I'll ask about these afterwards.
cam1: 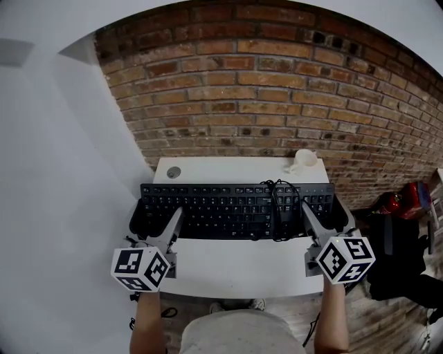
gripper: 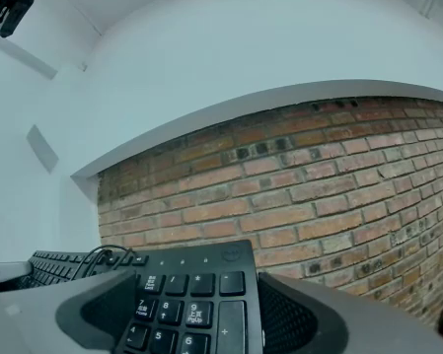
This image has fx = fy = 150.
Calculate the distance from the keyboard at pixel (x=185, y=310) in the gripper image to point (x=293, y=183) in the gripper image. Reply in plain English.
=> Roughly 0.472 m.
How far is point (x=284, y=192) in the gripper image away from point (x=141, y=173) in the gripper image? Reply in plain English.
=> It comes to 0.546 m.
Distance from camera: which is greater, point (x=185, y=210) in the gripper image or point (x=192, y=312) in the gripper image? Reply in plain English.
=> Point (x=185, y=210) in the gripper image is deeper.
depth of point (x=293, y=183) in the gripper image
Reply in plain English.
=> It's roughly 0.461 m from the lens.
